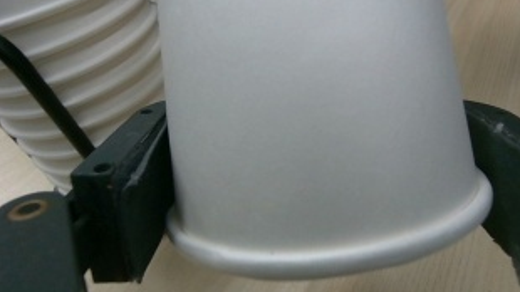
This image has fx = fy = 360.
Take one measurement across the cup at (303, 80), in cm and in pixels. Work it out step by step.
Real size ~ 6.0 cm
Edge pixels: (165, 89), (457, 72)
Apparent size = sqrt((457 - 165)**2 + (89 - 72)**2) = 292 px
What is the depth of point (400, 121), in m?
0.063
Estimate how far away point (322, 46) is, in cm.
6.1
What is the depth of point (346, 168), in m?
0.061
